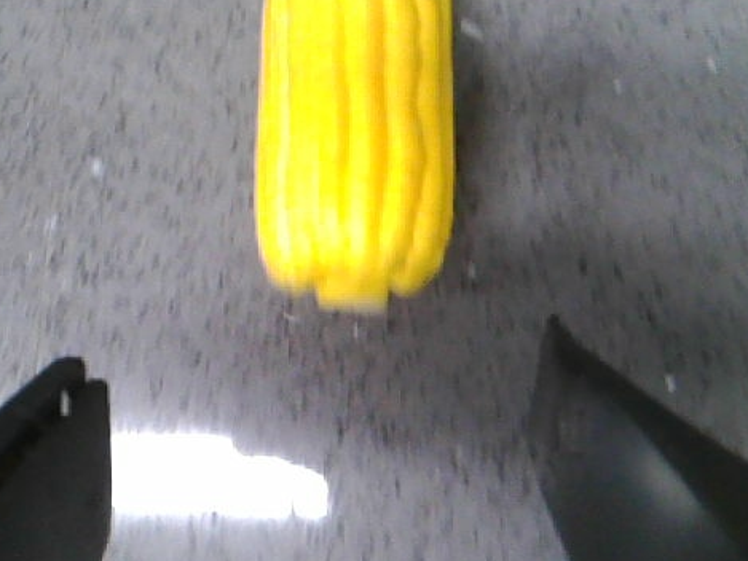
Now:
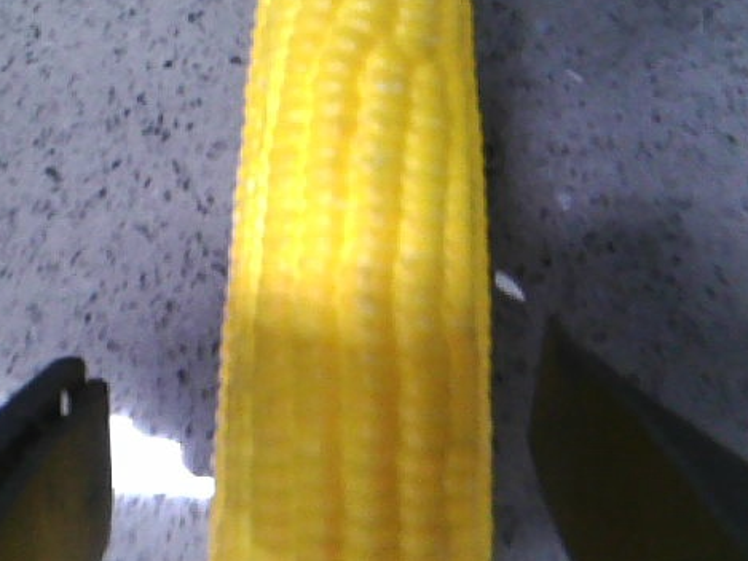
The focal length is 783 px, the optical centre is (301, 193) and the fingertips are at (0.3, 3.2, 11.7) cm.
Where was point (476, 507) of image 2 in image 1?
[442, 143]
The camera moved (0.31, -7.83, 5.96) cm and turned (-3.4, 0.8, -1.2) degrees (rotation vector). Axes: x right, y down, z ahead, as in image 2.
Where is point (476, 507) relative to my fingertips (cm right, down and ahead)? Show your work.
Match in image 1: (442, 143)
Lens distortion: small
Without the rotation = (442, 143) rotated by (3.4, -0.8, 1.2) degrees = (433, 99)
Parallax in y = 99 − 507 = -408 px
Pixels from centre = 99 − 193 = -94 px
Depth = (focal length × move down − pixels from centre × move ahead) ÷ parallax = (783 × (-7.83) − (-94) × 5.96) ÷ (-408) = (-6130.89 − (-560.24)) ÷ (-408) = -5570.65 ÷ (-408) = 13.7 cm
Right of the camera = (x − centre x) × depth ÷ focal length = (476 − 301) × 13.7 ÷ 783 = 3.1 cm
Down from the camera = (y − centre y) × depth ÷ focal length = (507 − 193) × 13.7 ÷ 783 = 5.5 cm
From the fingertips = (right, down, depth) − fingertips = (3.1, 5.5, 13.7) − (0.3, 3.2, 11.7) = (2.8, 2.3, 2.0) cm
Between the fingers? no
